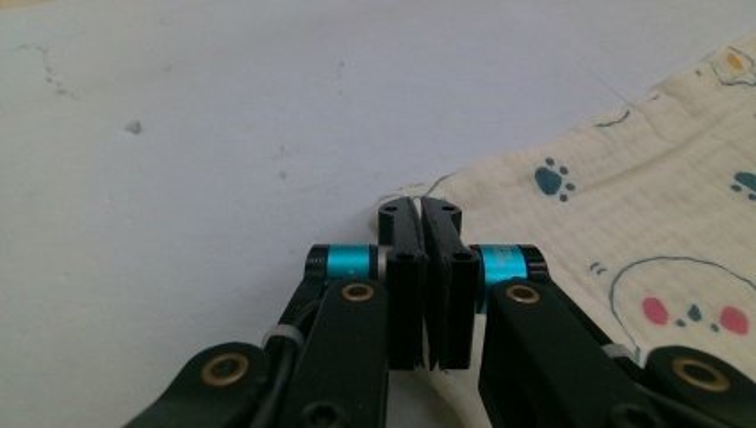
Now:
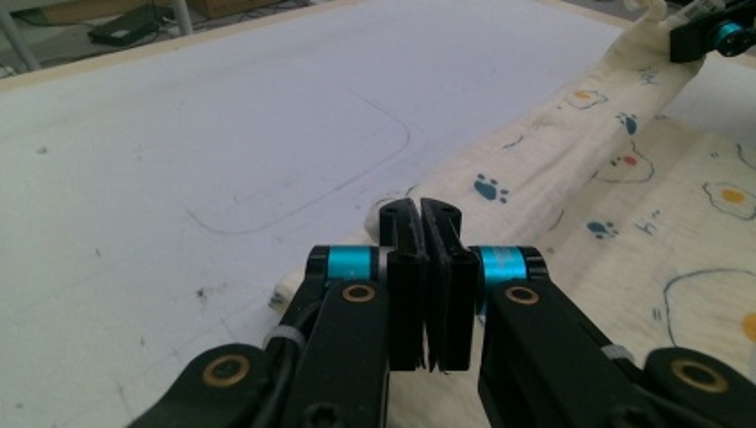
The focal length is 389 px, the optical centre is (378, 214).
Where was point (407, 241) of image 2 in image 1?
on the gripper
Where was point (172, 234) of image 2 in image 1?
hidden
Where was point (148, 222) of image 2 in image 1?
hidden
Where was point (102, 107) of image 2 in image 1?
[218, 52]
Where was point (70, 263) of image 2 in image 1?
hidden
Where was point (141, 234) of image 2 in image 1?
hidden
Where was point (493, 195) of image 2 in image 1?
moved
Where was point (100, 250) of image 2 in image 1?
hidden
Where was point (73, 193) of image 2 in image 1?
[178, 233]
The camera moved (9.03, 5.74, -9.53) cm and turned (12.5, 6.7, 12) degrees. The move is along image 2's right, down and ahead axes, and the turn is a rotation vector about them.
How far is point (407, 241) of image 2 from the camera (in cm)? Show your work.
In image 1: it moves with the camera, so can't triangulate
Depth by eye ≈ 8.7 cm
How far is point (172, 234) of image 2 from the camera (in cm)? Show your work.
In image 1: hidden, so can't triangulate
Depth by eye ≈ 18.8 cm
